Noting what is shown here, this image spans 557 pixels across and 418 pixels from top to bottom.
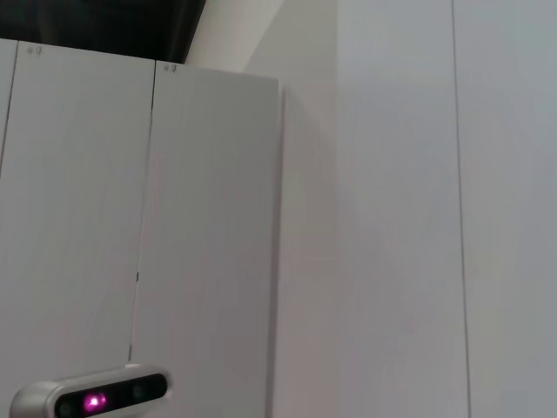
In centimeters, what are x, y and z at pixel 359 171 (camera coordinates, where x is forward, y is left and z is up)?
(98.2, -13.9, 7.4)

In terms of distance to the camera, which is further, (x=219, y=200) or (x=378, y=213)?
(x=219, y=200)

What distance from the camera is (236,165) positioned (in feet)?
4.839

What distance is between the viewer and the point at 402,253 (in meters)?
0.819

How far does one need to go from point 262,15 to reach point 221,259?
35.07 inches

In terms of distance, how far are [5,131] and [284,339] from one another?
34.92 inches

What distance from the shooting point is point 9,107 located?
1.380 m

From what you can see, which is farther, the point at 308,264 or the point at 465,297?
the point at 308,264

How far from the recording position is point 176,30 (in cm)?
351.7

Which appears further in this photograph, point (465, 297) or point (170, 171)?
point (170, 171)

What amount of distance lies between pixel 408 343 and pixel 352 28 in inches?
24.83

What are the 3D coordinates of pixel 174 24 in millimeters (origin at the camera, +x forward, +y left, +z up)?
(3548, 735, 1244)

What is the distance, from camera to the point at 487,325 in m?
0.633

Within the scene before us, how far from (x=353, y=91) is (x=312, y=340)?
0.524 m

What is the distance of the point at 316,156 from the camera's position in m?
1.213

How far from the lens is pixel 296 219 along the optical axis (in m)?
1.311

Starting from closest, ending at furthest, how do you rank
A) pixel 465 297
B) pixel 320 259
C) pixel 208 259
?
pixel 465 297, pixel 320 259, pixel 208 259

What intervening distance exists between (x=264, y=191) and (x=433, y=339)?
32.46 inches

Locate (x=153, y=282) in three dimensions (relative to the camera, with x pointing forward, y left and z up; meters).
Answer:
(1.353, 0.335, -0.184)

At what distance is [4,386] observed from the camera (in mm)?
1224

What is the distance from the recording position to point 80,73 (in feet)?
4.740

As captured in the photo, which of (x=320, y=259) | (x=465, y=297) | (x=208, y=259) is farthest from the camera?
(x=208, y=259)

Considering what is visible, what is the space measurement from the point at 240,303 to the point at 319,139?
19.32 inches
